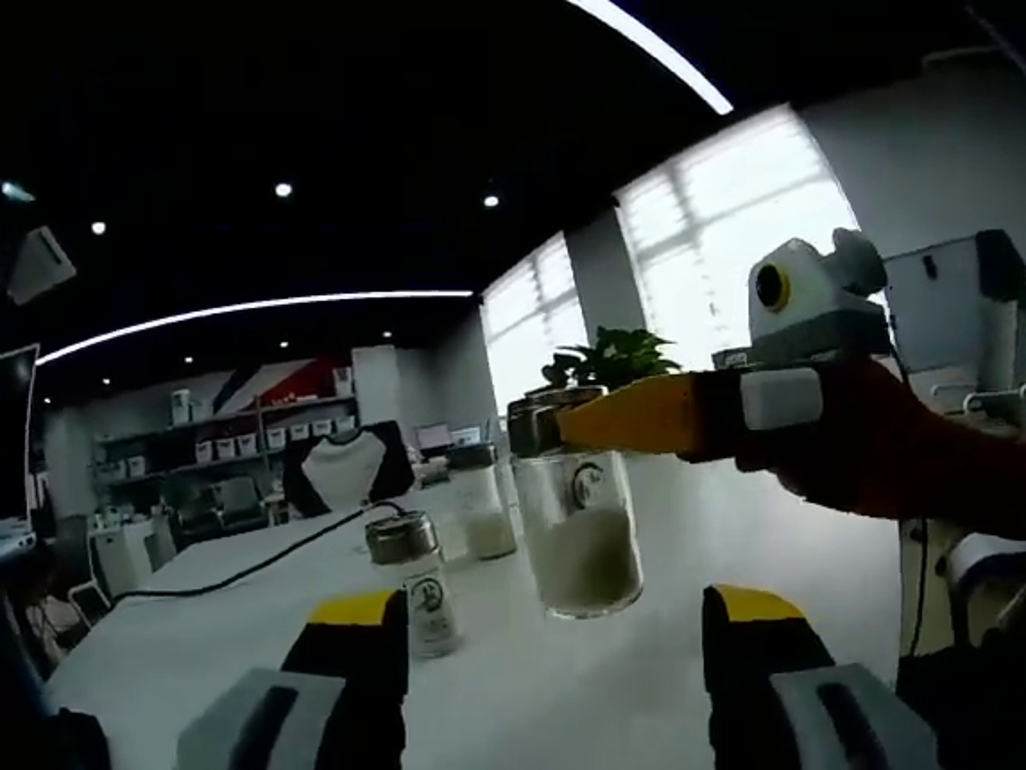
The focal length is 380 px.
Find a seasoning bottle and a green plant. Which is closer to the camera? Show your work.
Seasoning bottle: at (400, 541), depth ≈ 19.3 cm
Green plant: at (624, 357), depth ≈ 99.3 cm
Compare the depths: 19.3 < 99.3
Closer to the camera: seasoning bottle
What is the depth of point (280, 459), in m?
3.74
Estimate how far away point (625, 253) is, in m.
2.72
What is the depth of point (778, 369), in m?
0.11
